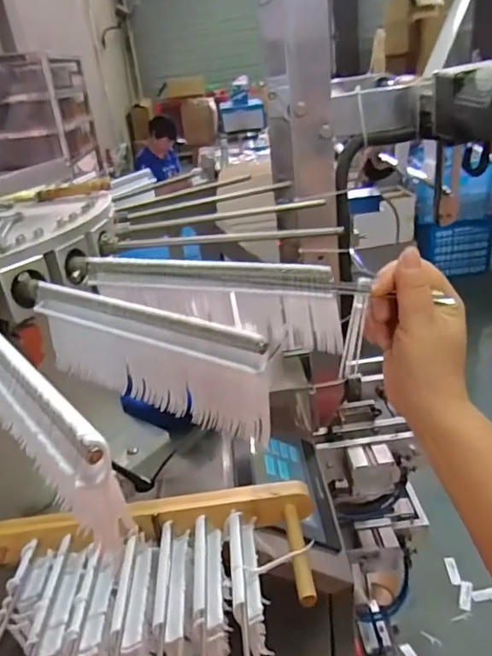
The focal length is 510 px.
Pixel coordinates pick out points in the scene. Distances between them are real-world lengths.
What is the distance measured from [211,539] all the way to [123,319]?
20.3 centimetres

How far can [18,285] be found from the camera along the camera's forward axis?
1.309ft

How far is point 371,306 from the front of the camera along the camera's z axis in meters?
0.371

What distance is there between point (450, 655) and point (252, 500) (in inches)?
51.10

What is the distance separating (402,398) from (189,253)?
56.6cm

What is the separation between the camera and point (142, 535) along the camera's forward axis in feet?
1.388

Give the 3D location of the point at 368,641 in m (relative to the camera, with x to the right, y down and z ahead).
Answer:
(0.260, 0.664, 1.083)

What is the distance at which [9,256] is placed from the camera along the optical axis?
1.321ft

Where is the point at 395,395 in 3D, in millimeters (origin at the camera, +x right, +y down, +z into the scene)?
(107, 48, 364)

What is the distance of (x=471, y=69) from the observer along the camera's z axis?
531 mm

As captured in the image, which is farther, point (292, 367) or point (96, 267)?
point (292, 367)

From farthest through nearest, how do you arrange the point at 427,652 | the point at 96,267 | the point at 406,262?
the point at 427,652 → the point at 96,267 → the point at 406,262

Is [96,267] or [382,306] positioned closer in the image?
[382,306]

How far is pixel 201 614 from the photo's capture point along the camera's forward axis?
0.346 meters

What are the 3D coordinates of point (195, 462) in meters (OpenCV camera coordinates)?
(-0.066, 0.174, 0.662)

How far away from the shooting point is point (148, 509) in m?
0.427

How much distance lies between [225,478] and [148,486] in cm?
9.7

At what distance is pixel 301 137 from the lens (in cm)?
63.3

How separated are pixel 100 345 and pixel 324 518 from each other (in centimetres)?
40.2

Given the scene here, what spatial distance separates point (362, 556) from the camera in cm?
102.1

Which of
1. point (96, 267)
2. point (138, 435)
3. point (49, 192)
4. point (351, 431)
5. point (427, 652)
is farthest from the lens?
point (427, 652)

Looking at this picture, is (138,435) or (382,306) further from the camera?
(138,435)

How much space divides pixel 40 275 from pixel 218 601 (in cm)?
28.5
